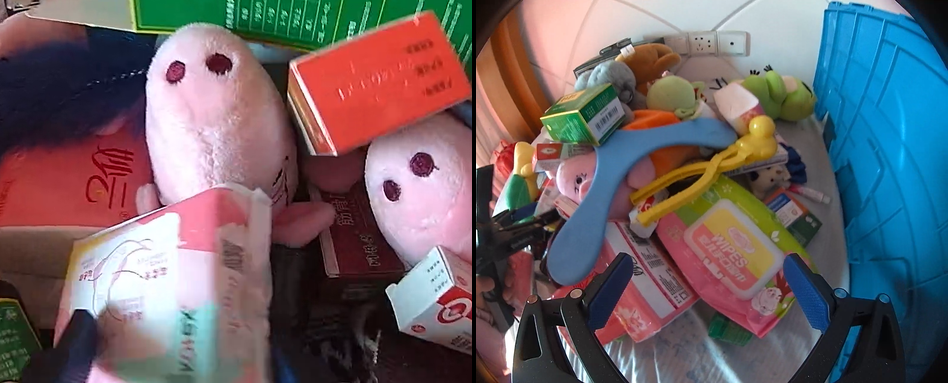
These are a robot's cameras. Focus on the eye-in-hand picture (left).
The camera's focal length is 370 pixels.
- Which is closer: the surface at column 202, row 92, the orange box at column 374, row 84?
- the orange box at column 374, row 84
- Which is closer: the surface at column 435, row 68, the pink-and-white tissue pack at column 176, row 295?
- the surface at column 435, row 68
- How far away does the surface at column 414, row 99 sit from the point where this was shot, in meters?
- 0.074 meters
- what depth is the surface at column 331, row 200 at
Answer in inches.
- 7.0 inches
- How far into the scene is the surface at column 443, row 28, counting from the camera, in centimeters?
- 11.0 centimeters
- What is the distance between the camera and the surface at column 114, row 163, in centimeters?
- 16.9 centimeters
